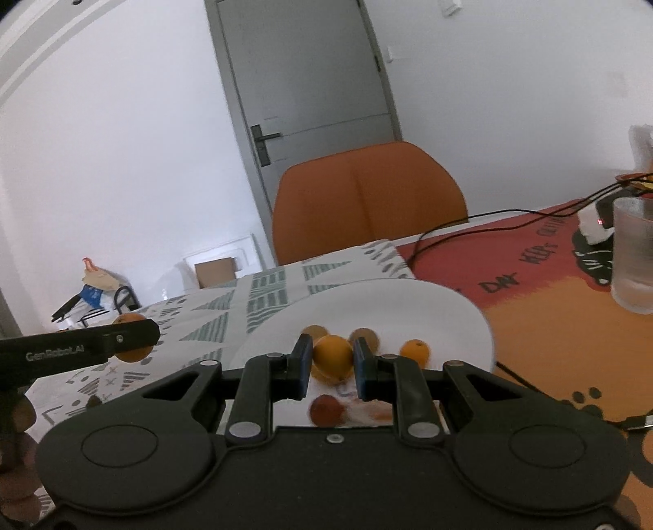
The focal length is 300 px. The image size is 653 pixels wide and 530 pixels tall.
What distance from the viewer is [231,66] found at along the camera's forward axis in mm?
1327

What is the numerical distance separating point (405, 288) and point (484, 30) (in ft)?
2.828

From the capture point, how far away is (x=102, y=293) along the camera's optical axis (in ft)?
4.849

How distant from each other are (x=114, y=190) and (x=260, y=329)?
1.853 m

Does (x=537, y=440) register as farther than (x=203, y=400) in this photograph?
No

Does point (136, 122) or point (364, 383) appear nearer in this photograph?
point (364, 383)

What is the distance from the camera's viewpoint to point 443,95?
1009mm

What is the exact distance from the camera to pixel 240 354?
249mm

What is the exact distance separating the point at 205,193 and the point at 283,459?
176.3cm

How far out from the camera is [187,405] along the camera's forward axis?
0.202ft

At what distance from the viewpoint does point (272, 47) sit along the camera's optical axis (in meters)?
1.327

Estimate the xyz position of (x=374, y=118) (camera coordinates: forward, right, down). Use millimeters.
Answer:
(1552, 212, -846)

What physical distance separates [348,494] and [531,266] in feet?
1.258

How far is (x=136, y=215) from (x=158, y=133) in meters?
0.521

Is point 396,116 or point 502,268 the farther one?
point 396,116

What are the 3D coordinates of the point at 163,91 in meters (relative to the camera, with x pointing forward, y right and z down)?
(1.322, -0.998, -1.031)

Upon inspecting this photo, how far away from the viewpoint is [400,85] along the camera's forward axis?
4.413ft

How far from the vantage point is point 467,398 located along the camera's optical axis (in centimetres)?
6.6

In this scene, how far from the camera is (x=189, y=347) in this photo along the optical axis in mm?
338

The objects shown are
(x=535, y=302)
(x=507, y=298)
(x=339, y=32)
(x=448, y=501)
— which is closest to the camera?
(x=448, y=501)

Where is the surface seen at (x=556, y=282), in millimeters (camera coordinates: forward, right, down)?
(283, 252, 15)

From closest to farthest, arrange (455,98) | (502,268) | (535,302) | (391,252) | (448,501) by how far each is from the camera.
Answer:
(448,501)
(535,302)
(502,268)
(391,252)
(455,98)

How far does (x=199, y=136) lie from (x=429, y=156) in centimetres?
132.4
